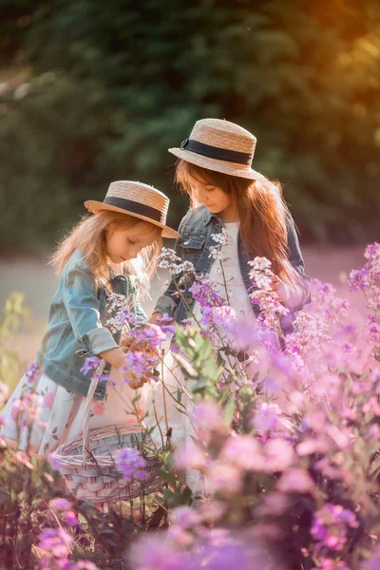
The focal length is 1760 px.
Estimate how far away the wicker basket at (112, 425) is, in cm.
441.2
